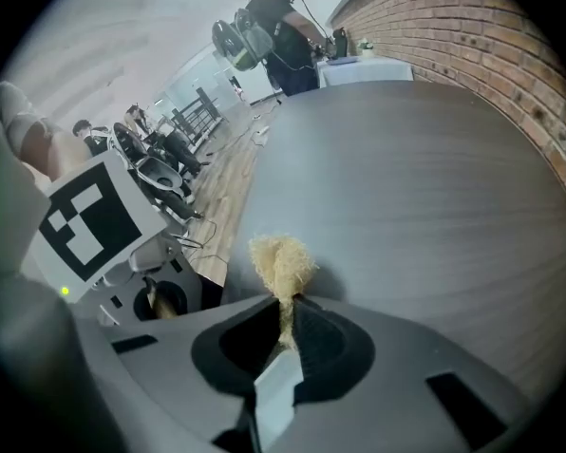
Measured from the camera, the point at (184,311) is 12cm away.
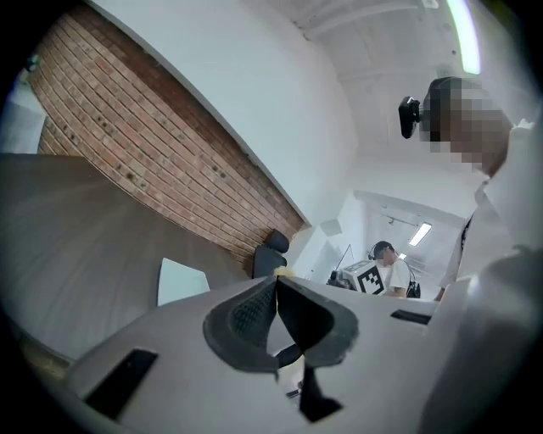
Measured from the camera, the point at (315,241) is 147cm away.
